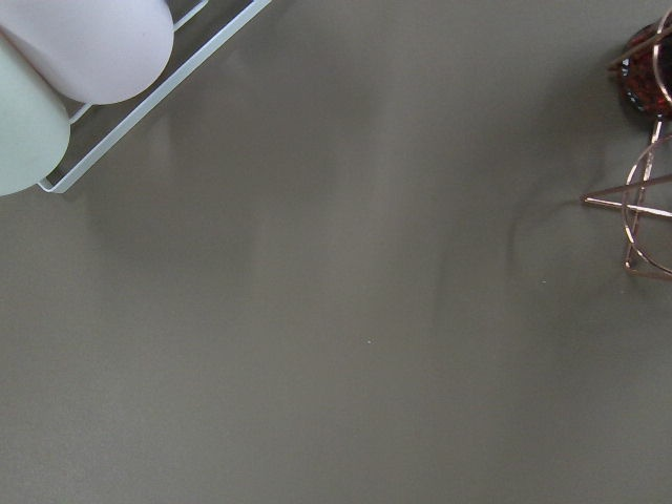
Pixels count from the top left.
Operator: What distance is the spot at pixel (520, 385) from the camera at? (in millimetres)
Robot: It's about 344 mm away.
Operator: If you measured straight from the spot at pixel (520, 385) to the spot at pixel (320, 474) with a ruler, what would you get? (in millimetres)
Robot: Looks like 155 mm.
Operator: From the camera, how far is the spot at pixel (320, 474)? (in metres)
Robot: Roughly 0.351 m.
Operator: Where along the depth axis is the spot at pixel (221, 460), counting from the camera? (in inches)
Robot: Depth: 13.9 in.
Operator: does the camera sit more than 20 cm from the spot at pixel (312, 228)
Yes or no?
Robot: Yes
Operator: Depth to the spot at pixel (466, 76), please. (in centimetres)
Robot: Around 33.7 cm.
